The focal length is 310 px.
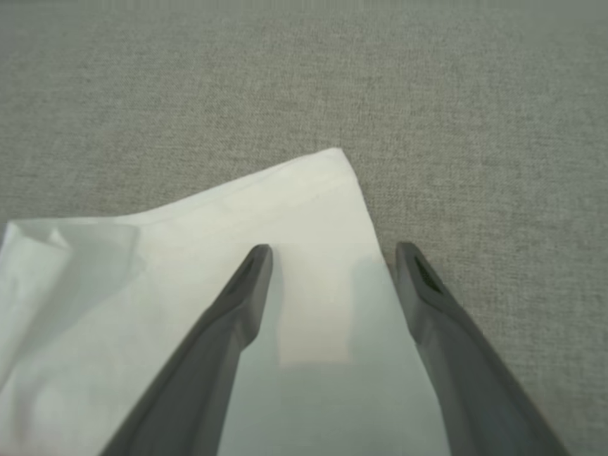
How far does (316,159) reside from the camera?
11.8 centimetres

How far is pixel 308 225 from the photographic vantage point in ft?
0.367

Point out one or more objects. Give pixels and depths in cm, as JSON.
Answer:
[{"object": "white sleeve", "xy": [169, 285], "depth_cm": 10.9}]

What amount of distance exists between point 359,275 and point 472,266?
3.8 cm

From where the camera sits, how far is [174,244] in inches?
4.47

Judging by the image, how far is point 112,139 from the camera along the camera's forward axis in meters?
0.128

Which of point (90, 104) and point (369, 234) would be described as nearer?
point (369, 234)

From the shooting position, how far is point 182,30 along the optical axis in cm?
14.6

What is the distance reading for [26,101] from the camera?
0.139 meters

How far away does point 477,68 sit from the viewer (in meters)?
0.127

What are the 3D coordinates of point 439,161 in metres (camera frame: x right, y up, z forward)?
(0.051, 0.025, 0.115)

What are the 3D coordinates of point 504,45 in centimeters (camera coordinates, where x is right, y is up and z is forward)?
(8.8, 8.1, 13.0)

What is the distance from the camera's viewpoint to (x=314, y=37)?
139mm

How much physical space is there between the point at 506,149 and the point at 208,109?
0.119 meters

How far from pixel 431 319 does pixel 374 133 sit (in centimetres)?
7.5

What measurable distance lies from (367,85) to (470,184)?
0.058 m
